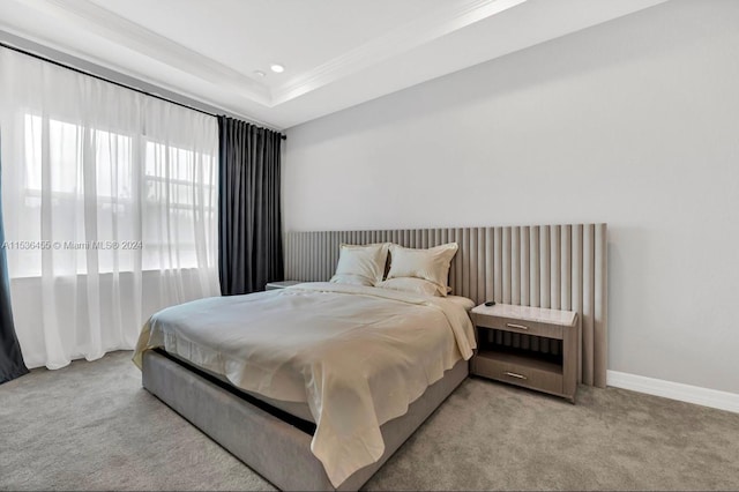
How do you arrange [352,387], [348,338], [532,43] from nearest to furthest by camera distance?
1. [352,387]
2. [348,338]
3. [532,43]

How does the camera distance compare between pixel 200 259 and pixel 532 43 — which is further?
pixel 200 259

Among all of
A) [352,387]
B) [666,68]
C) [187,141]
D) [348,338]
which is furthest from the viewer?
[187,141]

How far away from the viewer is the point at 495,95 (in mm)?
2877

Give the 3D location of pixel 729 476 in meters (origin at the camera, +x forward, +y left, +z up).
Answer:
(1.44, -1.64, -1.05)

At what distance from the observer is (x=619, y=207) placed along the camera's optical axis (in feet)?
7.74

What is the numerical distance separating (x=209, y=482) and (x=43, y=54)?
3594mm

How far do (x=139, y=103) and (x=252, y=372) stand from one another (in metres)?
3.23

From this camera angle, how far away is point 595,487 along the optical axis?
1.37 m

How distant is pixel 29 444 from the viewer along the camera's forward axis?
169 cm

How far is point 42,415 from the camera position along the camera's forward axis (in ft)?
6.46

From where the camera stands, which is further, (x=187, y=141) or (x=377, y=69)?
(x=187, y=141)

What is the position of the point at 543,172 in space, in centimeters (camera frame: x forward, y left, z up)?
(266, -146, 62)

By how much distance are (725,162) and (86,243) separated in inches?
196

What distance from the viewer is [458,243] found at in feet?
9.80

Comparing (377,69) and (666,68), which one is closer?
(666,68)

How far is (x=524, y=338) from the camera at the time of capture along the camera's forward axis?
263 cm

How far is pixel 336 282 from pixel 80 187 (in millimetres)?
2479

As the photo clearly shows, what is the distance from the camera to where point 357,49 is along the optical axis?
116 inches

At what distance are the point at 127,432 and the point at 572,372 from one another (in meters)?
2.73

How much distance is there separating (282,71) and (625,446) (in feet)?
13.3

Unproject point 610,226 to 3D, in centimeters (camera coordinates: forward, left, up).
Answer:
(239, -182, 14)

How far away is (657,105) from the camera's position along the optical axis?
224 centimetres
